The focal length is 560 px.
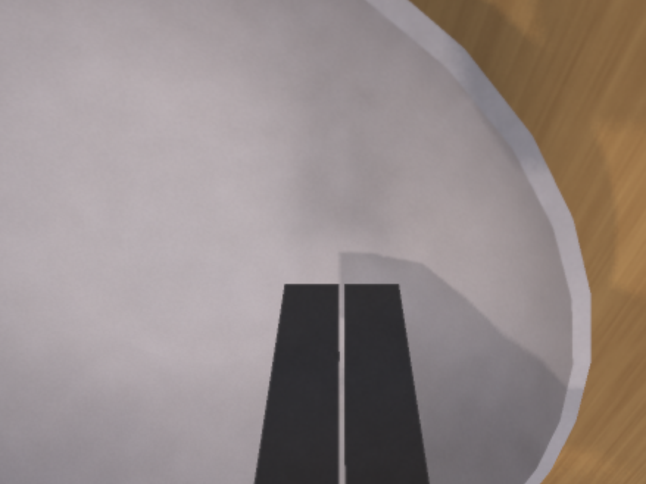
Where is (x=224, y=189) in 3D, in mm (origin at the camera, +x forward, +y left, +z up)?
(137, 23, 12)

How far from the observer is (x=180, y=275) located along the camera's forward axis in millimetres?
151

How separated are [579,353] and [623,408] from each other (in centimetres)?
9.9

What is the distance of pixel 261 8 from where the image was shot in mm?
99

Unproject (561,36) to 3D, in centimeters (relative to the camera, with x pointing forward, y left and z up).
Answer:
(11.8, -5.0, 4.3)

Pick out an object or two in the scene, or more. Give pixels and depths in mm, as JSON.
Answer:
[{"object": "bowl", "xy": [165, 234], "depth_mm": 144}]

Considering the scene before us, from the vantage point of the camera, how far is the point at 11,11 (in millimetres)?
106

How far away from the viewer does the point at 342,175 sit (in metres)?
0.13

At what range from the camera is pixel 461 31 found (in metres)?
0.12

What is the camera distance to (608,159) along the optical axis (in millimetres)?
131

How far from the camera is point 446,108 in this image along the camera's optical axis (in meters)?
0.09

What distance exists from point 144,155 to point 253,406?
0.269 ft

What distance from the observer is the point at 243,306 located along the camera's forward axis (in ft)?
0.51
